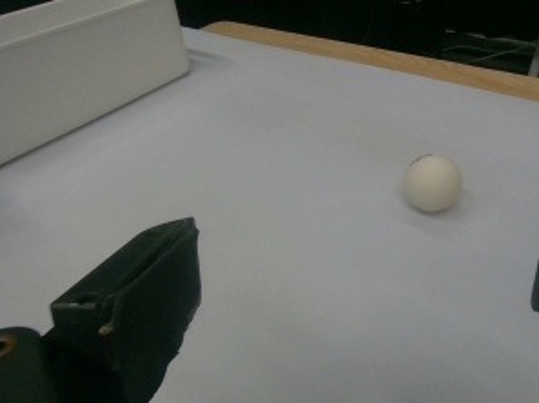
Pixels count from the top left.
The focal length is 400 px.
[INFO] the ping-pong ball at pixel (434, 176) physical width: 3.8 centimetres
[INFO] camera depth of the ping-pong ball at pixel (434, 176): 26.5 centimetres
